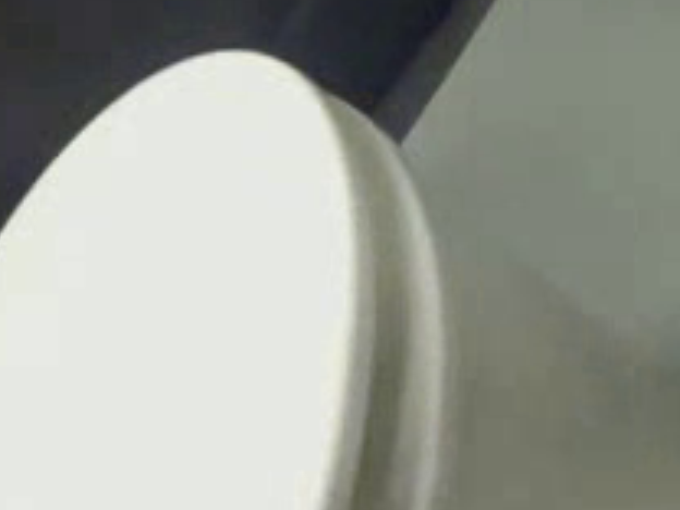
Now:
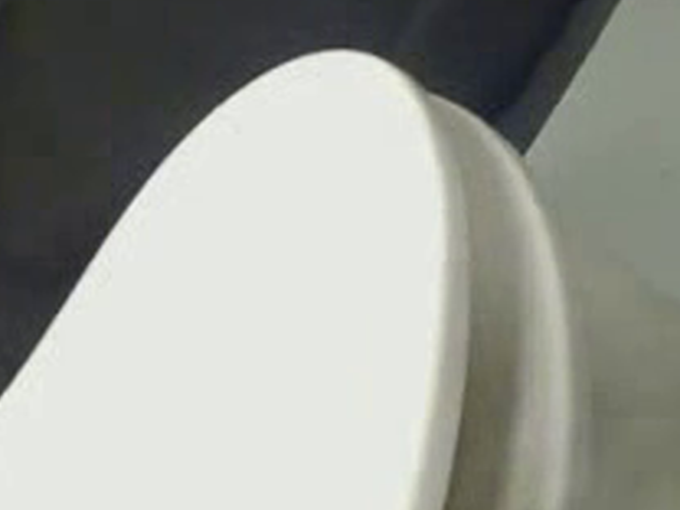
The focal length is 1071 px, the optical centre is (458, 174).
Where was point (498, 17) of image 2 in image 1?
[382, 1]
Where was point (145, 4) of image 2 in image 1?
out of view
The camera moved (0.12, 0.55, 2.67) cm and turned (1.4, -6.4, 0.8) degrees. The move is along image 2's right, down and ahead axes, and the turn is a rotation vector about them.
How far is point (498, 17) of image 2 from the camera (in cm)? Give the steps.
Match in image 1: (382, 1)
Lens distortion: too large to triangulate
Depth: about 112.9 cm
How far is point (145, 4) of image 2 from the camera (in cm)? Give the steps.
Match in image 1: out of view, so can't triangulate
Depth: about 100.9 cm
